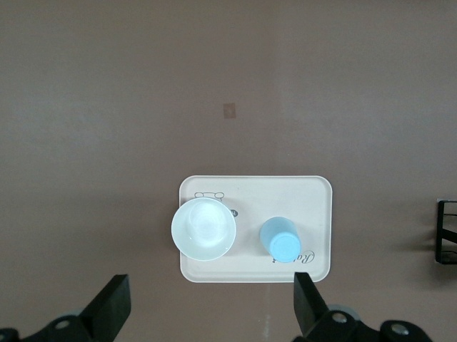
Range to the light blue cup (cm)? 48.0 cm
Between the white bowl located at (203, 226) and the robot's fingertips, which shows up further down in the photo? the robot's fingertips
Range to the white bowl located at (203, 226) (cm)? 54.8 cm
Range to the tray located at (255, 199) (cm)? 56.1 cm
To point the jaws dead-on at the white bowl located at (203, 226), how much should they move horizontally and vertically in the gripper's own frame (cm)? 4.4 cm to the left; 7.5 cm down
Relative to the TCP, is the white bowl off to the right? no
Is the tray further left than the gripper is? no
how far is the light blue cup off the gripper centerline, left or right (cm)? 9.6 cm to the right
